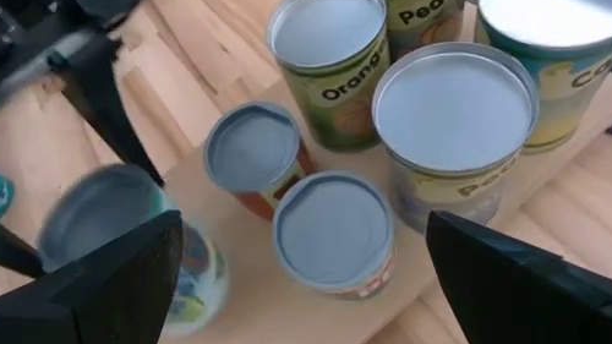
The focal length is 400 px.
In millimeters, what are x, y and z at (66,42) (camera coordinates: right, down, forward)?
(-108, -58, 167)

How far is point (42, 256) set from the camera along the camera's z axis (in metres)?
0.176

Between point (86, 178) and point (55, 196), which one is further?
point (55, 196)

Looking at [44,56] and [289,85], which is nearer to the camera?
[44,56]

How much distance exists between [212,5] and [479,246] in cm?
47.9

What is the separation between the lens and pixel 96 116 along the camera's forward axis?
0.591 feet

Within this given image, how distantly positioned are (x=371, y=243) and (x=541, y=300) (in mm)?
136

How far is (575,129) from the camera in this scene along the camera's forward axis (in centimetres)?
25.2

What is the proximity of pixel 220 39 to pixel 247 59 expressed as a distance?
0.176 feet

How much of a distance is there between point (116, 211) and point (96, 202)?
0.049 ft

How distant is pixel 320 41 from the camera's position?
0.218 m

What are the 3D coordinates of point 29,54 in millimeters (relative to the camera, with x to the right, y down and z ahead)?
(-123, -52, 164)

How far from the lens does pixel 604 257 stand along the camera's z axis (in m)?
0.267

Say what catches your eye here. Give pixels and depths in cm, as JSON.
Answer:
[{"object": "shelved cans", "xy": [454, 118], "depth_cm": 18.1}]

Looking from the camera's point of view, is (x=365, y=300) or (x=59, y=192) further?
(x=59, y=192)

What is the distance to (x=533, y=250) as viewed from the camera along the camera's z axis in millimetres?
85

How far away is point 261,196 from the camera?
0.239m

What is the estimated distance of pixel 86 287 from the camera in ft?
0.204
